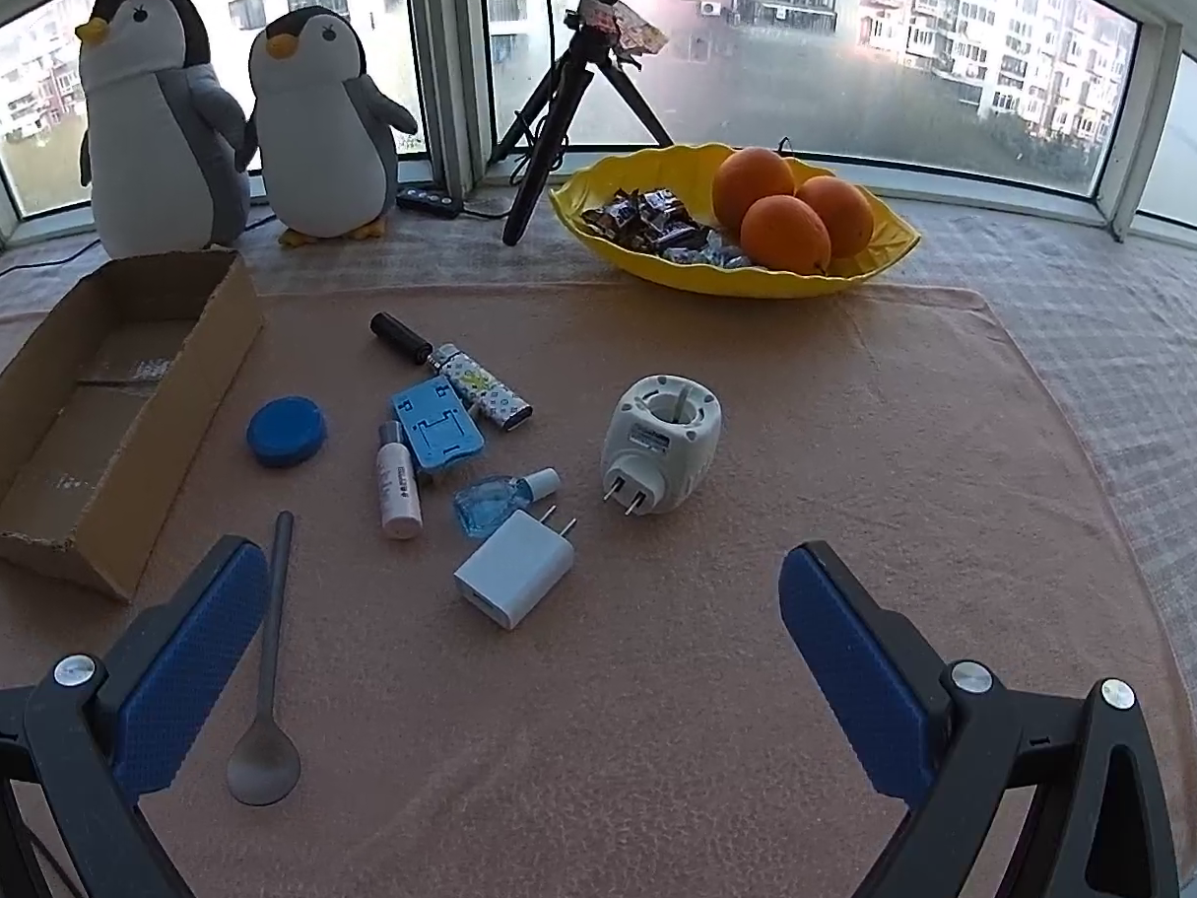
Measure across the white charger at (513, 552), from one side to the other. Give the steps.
Actual size ≈ 3.7 cm
Edges: (493, 533), (551, 587)
Size in the image = √((551 − 493)² + (587 − 533)²) = 79 px
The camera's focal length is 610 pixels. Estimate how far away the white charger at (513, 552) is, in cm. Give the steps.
Distance = focal length × actual size / size in the image = 610 × 3.7 / 79 = 28.6 cm
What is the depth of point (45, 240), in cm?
63.2
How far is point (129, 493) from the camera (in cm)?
27.8
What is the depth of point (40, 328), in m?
0.367
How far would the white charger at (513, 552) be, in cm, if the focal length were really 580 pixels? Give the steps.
Distance = focal length × actual size / size in the image = 580 × 3.7 / 79 = 27.2 cm
